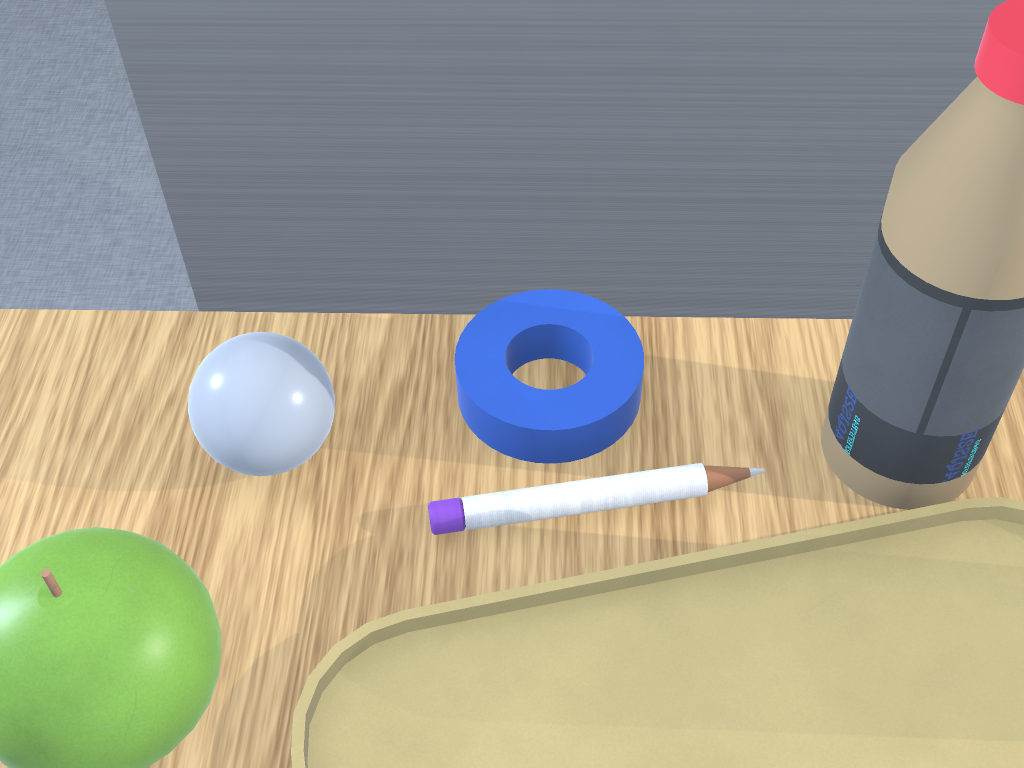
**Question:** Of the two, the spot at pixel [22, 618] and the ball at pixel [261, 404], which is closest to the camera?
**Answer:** That would be the spot at pixel [22, 618].

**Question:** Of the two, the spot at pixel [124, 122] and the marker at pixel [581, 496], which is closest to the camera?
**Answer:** That would be the marker at pixel [581, 496].

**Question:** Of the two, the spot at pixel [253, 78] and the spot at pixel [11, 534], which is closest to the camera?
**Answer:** That would be the spot at pixel [11, 534].

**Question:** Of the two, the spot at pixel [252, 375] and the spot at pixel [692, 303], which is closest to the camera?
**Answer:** That would be the spot at pixel [252, 375].

